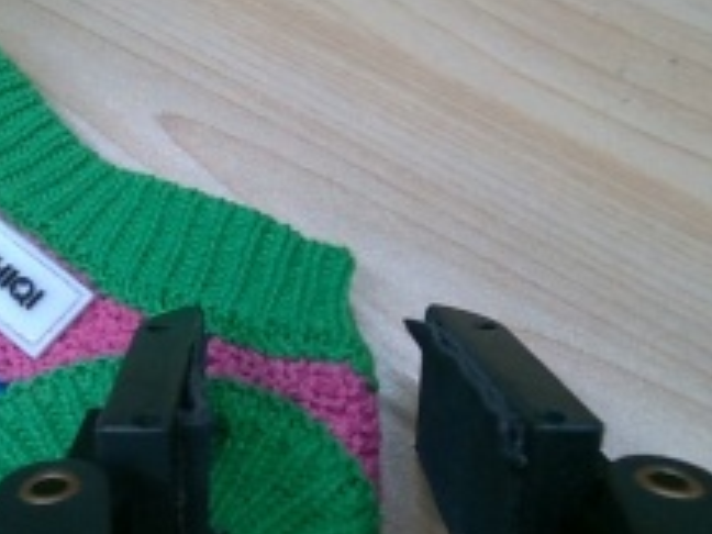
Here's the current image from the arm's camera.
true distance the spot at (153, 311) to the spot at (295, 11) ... 87 mm
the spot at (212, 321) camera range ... 97 mm
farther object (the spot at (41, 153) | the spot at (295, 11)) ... the spot at (295, 11)
